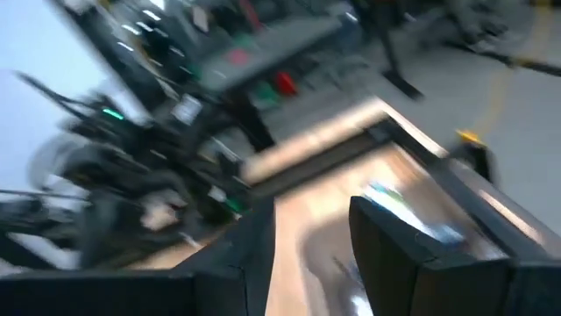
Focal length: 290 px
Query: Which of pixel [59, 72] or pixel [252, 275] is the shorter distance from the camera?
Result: pixel [252, 275]
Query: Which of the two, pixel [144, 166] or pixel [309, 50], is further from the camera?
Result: pixel [309, 50]
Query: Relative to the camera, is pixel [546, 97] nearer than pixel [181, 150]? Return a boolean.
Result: false
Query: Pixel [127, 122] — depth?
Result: about 0.387 m
